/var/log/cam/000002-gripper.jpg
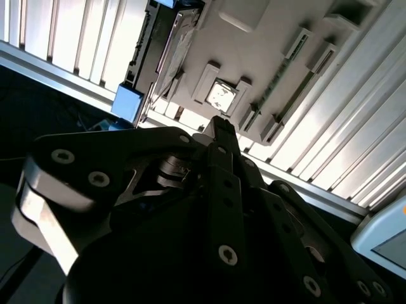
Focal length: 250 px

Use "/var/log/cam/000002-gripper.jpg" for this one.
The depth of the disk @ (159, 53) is 7 in.
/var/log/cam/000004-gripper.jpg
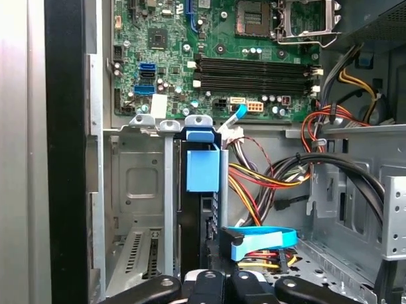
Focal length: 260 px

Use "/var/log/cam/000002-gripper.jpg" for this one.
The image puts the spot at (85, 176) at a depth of 3 in.
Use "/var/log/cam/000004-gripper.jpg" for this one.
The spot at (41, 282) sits 12 in from the camera.
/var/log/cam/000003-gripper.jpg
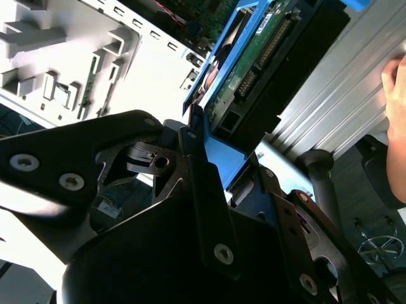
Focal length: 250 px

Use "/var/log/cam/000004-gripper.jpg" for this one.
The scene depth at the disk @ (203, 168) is 6 in.
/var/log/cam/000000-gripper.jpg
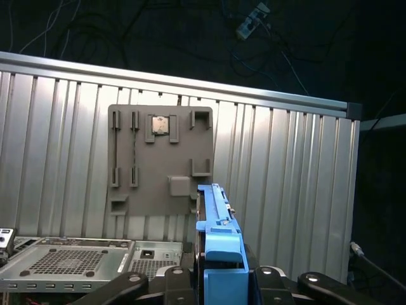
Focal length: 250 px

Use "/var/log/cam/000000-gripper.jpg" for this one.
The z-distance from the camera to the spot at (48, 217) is 19 in.
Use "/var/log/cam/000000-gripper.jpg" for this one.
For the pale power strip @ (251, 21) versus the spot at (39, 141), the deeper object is the pale power strip @ (251, 21).
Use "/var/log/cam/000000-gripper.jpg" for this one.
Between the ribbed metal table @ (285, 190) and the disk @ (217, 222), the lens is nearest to the disk.
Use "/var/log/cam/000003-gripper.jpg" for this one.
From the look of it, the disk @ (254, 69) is 5 in from the camera.
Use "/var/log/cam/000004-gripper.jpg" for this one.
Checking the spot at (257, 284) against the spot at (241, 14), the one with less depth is the spot at (257, 284).
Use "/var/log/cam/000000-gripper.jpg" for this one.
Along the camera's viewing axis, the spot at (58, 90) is 19 in out.
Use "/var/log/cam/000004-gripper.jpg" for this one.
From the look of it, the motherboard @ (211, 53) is 12 in from the camera.
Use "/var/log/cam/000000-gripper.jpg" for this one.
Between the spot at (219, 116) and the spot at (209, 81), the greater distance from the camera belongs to the spot at (209, 81).
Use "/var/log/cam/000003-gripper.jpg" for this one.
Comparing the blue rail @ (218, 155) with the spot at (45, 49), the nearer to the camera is the blue rail @ (218, 155).
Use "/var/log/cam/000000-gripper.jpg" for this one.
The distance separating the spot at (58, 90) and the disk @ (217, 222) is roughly 19 in.
